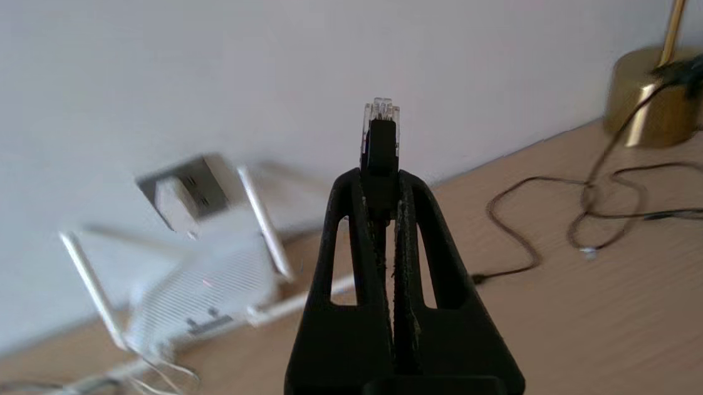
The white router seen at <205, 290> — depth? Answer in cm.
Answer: approximately 53.3cm
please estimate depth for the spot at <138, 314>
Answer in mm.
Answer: approximately 529mm
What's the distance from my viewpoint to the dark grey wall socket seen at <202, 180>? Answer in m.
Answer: approximately 0.524m
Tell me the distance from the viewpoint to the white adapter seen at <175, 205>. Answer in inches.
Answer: approximately 20.0in
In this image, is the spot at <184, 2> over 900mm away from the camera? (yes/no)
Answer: no
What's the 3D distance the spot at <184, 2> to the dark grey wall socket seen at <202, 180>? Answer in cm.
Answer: approximately 21.1cm
